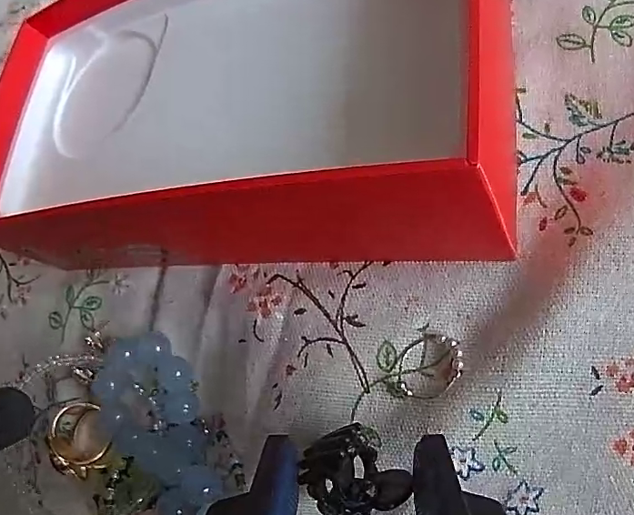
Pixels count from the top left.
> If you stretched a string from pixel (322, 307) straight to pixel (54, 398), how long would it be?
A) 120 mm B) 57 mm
A
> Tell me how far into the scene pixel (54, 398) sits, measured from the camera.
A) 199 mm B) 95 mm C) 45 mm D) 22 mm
A
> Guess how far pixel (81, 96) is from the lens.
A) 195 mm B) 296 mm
A
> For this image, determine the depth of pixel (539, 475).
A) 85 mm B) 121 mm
B
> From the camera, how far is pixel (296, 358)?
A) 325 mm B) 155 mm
B
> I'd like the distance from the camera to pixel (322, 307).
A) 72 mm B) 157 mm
B
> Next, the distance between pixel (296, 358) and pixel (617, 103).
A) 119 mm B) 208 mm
A
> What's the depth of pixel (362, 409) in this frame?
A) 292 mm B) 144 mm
B
